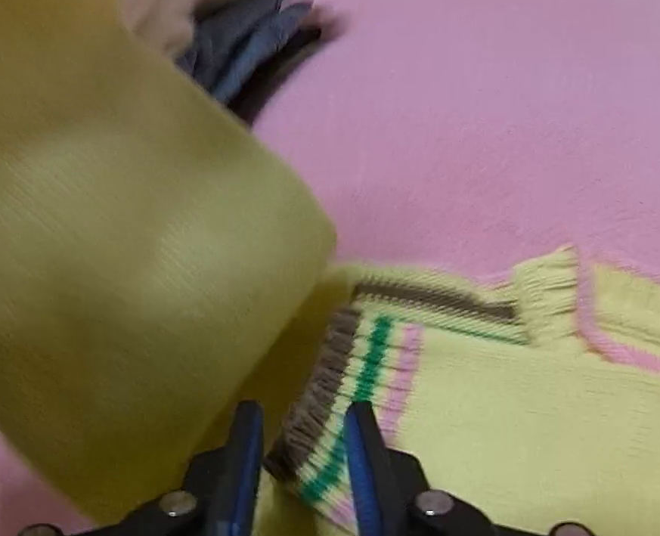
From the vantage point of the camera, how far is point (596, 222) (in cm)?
18.1

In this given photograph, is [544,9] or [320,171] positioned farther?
[544,9]

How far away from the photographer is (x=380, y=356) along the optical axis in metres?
0.15

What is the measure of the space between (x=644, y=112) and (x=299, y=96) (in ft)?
0.74

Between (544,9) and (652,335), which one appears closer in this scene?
(652,335)

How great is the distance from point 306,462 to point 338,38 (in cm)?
32.8

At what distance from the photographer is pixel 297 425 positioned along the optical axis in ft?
0.46

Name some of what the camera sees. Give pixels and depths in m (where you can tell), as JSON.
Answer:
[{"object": "raised sleeve", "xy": [36, 152]}, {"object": "sweater", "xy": [641, 454], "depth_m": 0.110}]

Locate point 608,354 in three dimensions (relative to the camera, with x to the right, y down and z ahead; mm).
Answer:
(99, 29, 140)

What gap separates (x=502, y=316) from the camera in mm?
156

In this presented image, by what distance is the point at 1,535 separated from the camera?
140mm

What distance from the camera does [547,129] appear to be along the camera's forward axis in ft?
0.74

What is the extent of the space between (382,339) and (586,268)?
8.8 cm

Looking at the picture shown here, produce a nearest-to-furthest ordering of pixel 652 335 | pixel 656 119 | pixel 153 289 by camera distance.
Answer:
pixel 153 289
pixel 652 335
pixel 656 119

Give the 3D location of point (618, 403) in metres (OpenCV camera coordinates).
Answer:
(0.093, 0.042, 0.122)

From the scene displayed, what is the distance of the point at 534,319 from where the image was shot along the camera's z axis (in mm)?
152

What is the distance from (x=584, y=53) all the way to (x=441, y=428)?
0.29 metres

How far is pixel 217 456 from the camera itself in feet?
0.30
